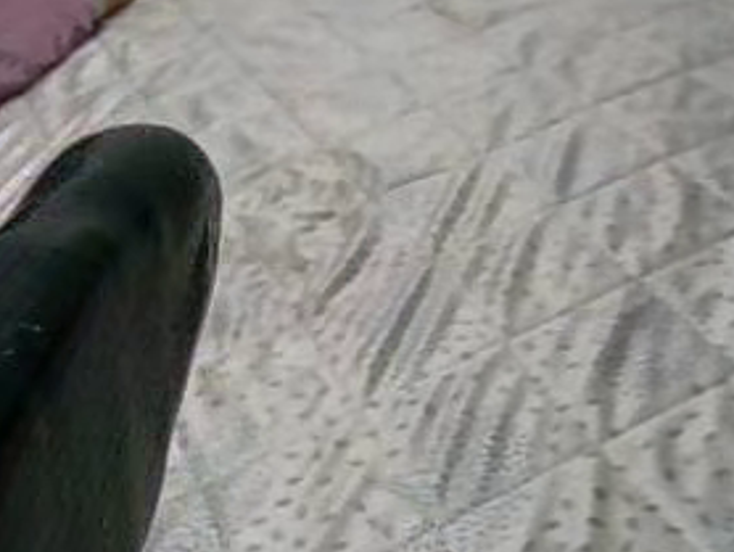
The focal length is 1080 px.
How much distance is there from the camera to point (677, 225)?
69.9cm

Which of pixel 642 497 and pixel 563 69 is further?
pixel 563 69

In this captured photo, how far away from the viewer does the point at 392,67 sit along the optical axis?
961 millimetres

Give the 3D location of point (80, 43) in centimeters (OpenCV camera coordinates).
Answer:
(-30.3, -24.9, 115.7)

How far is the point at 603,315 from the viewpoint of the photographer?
650mm

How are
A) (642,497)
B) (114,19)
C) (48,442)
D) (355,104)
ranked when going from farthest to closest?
(114,19) → (355,104) → (642,497) → (48,442)

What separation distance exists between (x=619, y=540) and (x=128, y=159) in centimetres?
48.2

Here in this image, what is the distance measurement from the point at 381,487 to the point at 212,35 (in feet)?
2.108

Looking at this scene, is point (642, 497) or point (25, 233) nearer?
point (25, 233)

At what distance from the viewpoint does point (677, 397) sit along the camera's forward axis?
58.8 centimetres

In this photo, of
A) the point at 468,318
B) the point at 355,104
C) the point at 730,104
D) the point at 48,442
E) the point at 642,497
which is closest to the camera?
the point at 48,442

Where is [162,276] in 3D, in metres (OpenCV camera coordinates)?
(-0.017, 0.000, 0.091)

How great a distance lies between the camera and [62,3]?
3.903 ft

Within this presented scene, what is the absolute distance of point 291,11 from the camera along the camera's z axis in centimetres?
110.6

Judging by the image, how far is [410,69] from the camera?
3.111 feet

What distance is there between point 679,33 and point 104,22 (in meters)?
0.635

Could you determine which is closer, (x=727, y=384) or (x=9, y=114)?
(x=727, y=384)

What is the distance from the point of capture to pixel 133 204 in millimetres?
88

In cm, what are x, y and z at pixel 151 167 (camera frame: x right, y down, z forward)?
(-1.8, -1.0, 9.4)

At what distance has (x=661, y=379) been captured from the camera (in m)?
0.603

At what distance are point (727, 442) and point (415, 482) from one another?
0.166 metres

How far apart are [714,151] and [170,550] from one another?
446 mm

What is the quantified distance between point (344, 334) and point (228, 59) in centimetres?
44.7
